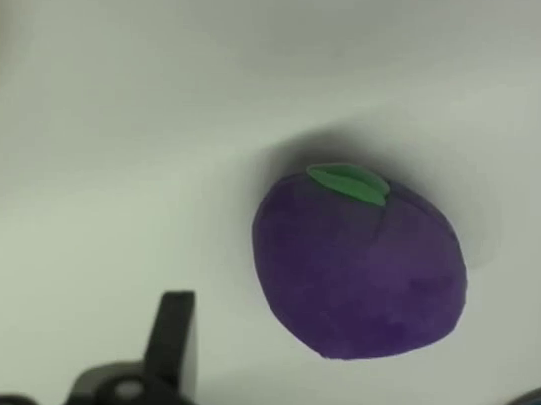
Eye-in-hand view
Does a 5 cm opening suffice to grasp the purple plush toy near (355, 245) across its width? no
